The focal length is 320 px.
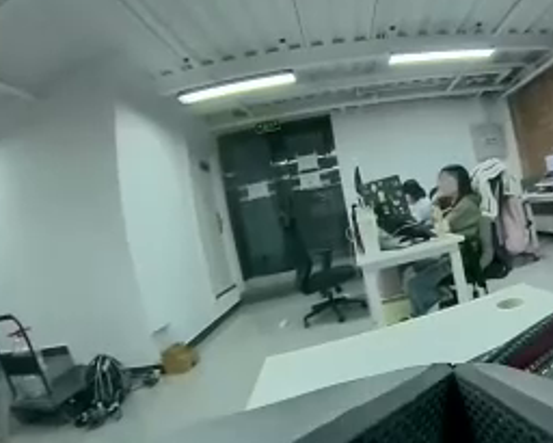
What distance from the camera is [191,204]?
4433 mm

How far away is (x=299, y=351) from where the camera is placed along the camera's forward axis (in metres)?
0.680

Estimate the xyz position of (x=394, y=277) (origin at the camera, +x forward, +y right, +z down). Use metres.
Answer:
(2.633, 0.941, 0.483)

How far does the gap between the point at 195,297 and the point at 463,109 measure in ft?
14.463

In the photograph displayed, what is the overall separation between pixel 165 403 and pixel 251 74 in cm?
307.1

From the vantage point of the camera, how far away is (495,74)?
12.709 ft

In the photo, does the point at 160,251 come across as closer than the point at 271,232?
Yes

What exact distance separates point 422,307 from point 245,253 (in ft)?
11.474

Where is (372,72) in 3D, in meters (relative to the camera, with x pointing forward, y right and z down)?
(3.971, 1.100, -1.947)

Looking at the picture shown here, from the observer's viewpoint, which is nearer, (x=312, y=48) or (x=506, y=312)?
(x=506, y=312)

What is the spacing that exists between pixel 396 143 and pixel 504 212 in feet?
9.487

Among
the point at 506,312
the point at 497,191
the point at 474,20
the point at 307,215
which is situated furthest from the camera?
the point at 307,215

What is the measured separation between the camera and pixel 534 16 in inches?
95.51

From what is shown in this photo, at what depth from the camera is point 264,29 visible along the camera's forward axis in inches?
121.18

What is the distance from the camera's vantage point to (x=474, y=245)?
184.7 centimetres

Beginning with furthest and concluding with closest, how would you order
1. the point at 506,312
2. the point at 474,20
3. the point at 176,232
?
the point at 176,232, the point at 474,20, the point at 506,312

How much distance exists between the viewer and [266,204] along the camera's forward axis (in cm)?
508.4

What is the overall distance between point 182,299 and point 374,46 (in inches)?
131.90

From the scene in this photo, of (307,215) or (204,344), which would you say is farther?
(307,215)

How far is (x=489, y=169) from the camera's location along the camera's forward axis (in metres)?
1.807

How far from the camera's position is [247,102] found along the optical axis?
4534 millimetres

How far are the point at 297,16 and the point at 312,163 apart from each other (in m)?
2.291

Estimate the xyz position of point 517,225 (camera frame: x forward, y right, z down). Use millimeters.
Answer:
(1793, 1570, 41)
